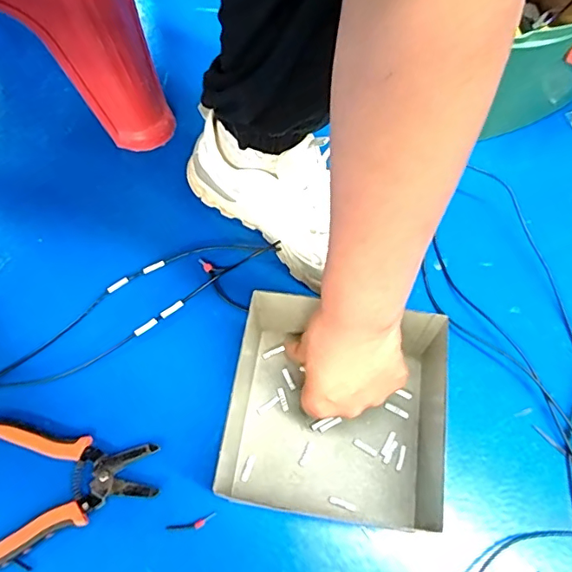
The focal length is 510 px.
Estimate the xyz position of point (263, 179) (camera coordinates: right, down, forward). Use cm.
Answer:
(-1.9, -9.1, 43.7)

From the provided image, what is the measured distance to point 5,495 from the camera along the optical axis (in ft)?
1.371

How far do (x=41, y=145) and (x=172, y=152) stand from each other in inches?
6.09

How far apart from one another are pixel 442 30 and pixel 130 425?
387 mm

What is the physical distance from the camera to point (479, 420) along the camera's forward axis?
0.442 meters

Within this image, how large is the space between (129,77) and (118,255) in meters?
0.180

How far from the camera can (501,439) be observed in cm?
43.3

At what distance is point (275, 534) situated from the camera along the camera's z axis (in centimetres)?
40.8

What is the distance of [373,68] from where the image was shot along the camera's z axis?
0.705 ft

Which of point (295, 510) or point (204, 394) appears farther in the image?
point (204, 394)

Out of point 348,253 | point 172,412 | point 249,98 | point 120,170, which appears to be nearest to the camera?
point 348,253

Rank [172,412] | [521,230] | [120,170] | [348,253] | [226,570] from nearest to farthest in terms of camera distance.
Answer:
[348,253], [226,570], [172,412], [521,230], [120,170]

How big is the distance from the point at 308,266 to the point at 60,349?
0.246 metres

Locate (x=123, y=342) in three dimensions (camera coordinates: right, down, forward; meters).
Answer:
(-0.153, 0.054, 0.479)

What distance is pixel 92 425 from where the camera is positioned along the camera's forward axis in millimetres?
444

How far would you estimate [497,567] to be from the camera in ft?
1.287

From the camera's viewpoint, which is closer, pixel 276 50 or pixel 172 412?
pixel 276 50

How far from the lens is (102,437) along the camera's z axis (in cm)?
43.9

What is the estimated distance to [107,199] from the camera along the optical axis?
22.05 inches

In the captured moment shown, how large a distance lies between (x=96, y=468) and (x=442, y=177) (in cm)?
35.7

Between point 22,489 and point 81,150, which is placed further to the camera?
point 81,150

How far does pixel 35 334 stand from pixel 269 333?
22.3cm

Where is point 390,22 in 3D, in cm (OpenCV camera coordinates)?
(4.1, -10.3, 19.7)
